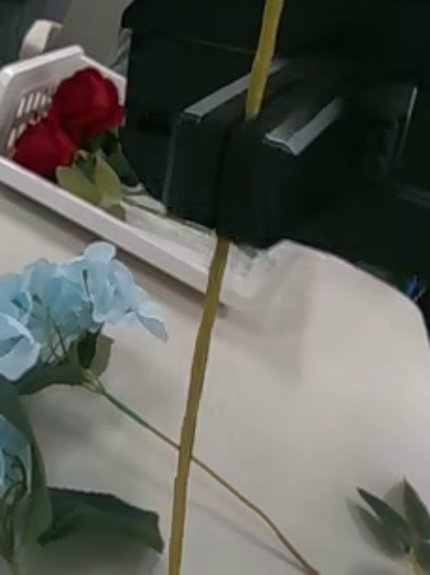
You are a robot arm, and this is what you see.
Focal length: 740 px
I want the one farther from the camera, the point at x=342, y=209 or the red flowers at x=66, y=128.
The red flowers at x=66, y=128 lies farther out.
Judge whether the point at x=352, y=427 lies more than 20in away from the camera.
Yes.
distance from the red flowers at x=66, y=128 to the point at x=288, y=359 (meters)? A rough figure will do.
About 0.36m, straight-line.
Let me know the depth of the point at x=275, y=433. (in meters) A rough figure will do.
0.66m, roughly.
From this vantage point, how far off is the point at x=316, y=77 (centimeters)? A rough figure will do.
Depth: 16cm.
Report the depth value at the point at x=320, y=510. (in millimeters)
It's about 606mm away.
